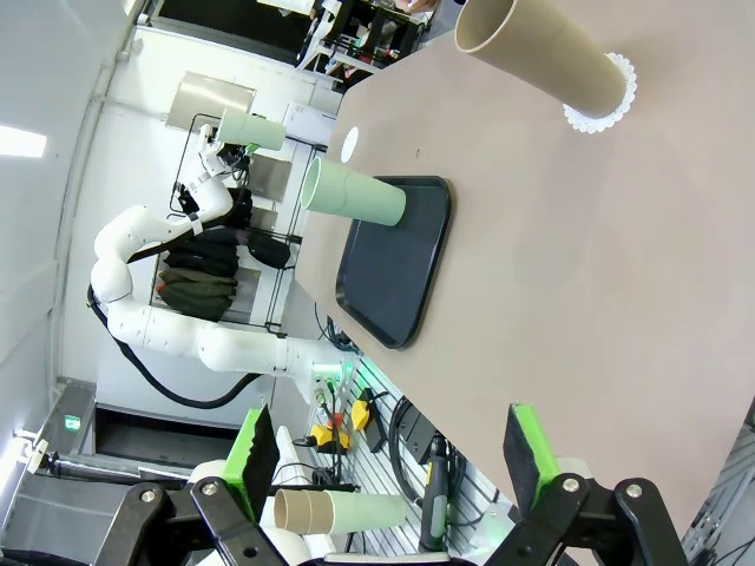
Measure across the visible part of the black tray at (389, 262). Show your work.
Actual size ≈ 26.5 cm
Edge pixels: (369, 332), (413, 177)
Size in the image = sqrt((413 - 369)^2 + (332 - 177)^2) = 161 px
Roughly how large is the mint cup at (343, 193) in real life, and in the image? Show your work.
Actual size ≈ 17.1 cm
Edge pixels: (305, 181), (402, 213)
Size in the image = sqrt((402 - 305)^2 + (213 - 181)^2) = 102 px
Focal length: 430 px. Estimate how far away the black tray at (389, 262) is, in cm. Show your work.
Depth = focal length * actual size / size in the image = 430 * 26.5 / 161 = 70.8 cm
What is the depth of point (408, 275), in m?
0.644
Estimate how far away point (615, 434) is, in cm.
30.3
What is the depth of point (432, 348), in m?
0.562
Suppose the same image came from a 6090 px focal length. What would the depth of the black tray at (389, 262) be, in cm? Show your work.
Depth = focal length * actual size / size in the image = 6090 * 26.5 / 161 = 1002.4 cm
